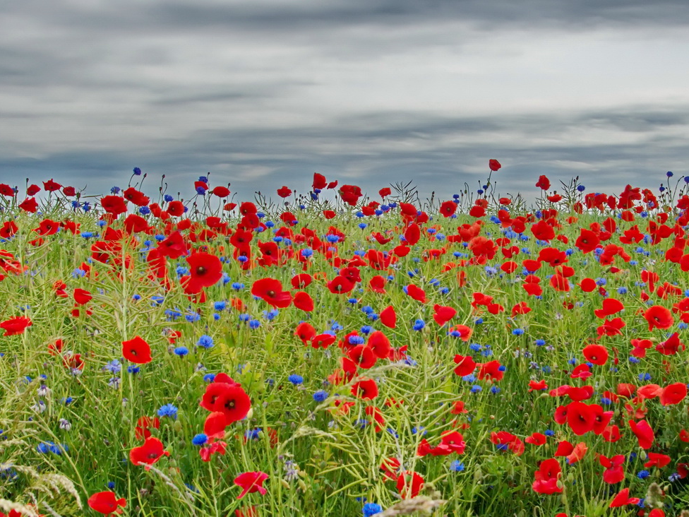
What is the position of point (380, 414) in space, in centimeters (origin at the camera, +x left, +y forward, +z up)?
(-11, 227, -47)

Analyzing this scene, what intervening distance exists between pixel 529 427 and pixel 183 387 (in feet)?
4.43

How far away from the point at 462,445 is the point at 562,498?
328mm

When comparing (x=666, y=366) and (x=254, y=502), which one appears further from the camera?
(x=666, y=366)

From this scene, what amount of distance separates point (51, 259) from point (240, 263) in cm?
160

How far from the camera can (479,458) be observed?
2.79 meters

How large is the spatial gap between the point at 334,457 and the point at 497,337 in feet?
4.88

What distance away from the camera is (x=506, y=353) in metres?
3.56

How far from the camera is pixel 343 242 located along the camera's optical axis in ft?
19.8

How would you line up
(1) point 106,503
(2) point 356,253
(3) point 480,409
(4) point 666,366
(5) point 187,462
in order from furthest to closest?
1. (2) point 356,253
2. (4) point 666,366
3. (3) point 480,409
4. (5) point 187,462
5. (1) point 106,503

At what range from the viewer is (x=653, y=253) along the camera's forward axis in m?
5.98

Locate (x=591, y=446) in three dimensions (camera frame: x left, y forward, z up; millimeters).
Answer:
(-888, 2713, -675)

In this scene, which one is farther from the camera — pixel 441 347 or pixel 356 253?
pixel 356 253

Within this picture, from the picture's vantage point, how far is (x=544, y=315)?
4119mm

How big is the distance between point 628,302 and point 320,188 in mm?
2476

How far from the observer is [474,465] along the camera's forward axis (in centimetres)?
268

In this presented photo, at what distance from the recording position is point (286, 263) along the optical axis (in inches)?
196

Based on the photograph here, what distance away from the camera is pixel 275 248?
4.16 meters

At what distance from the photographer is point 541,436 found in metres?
2.54

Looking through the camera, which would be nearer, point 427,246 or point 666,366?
point 666,366

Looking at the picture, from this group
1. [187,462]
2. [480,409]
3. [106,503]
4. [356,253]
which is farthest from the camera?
[356,253]

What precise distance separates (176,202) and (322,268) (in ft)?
3.45

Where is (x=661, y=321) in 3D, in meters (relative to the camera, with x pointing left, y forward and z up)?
(-1.28, 3.05, -0.25)
